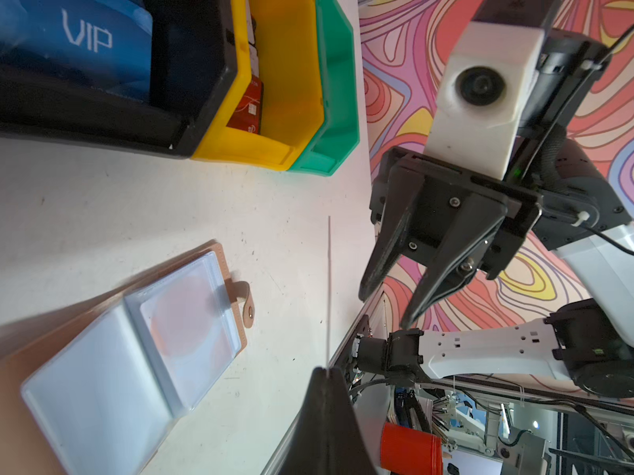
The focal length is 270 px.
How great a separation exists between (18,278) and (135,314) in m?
0.056

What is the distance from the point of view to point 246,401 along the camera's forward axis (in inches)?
10.85

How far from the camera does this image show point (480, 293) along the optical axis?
2.339 ft

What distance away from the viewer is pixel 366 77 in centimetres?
73.6

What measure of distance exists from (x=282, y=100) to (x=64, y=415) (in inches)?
10.49

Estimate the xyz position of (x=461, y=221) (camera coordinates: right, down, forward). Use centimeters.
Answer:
(8.0, -0.8, 14.5)

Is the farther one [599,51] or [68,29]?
[599,51]

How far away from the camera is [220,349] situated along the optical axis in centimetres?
23.3

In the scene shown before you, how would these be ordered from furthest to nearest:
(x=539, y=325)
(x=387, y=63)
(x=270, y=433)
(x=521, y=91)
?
(x=387, y=63) > (x=539, y=325) > (x=270, y=433) > (x=521, y=91)

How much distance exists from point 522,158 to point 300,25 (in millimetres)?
230

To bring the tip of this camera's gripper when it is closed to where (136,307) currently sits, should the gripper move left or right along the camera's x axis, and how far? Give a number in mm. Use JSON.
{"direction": "left", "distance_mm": 117}

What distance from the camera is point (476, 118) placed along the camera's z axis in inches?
4.85

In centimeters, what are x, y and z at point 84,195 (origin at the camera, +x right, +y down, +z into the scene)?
(-13.3, -2.3, 15.7)

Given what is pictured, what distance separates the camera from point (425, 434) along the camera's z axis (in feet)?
2.447

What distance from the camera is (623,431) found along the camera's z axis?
613mm

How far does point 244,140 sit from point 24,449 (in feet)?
0.662

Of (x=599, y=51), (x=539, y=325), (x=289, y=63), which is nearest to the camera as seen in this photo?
(x=599, y=51)

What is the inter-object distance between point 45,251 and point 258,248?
0.170m

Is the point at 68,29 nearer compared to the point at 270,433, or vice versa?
the point at 68,29

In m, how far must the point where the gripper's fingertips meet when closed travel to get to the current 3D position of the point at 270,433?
0.272

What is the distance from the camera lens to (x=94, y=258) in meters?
0.161

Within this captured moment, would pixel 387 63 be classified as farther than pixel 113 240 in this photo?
Yes

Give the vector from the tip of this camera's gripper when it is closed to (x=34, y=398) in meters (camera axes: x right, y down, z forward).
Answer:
(-0.125, 0.016, 0.026)

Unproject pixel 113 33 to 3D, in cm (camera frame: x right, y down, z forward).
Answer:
(-11.1, -10.5, 14.8)

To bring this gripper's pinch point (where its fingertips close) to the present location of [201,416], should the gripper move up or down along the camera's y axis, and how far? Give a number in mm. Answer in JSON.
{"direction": "down", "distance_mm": 90}

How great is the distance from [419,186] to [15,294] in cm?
21.6

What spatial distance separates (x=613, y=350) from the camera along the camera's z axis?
0.297 meters
